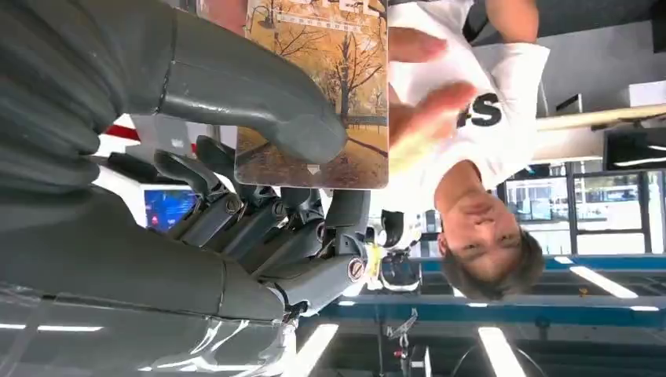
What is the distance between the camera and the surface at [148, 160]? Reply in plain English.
1.30 metres.
